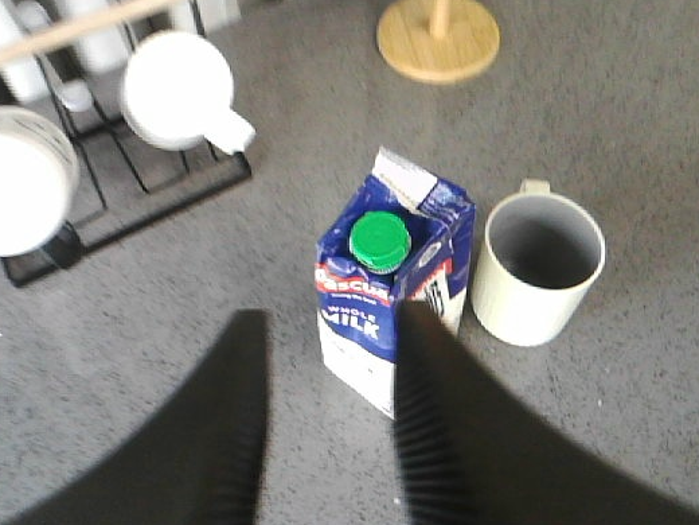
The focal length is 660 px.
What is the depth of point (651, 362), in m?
0.504
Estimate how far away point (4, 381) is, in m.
0.517
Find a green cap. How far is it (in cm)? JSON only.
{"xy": [381, 242], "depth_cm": 35.7}
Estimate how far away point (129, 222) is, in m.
0.597
